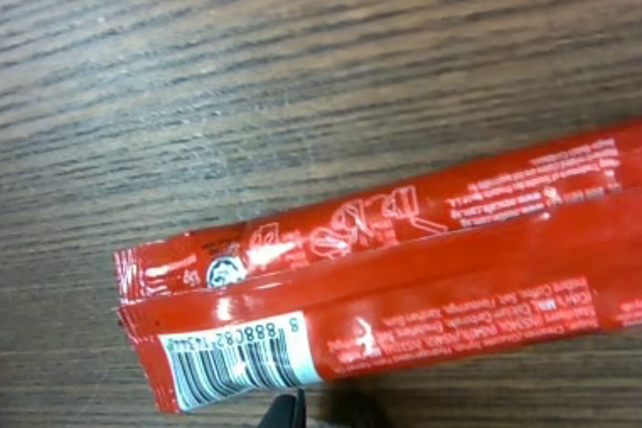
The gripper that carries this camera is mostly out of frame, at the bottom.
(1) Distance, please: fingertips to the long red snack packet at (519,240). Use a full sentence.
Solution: The Euclidean distance from the gripper fingertips to the long red snack packet at (519,240) is 0.046 m.
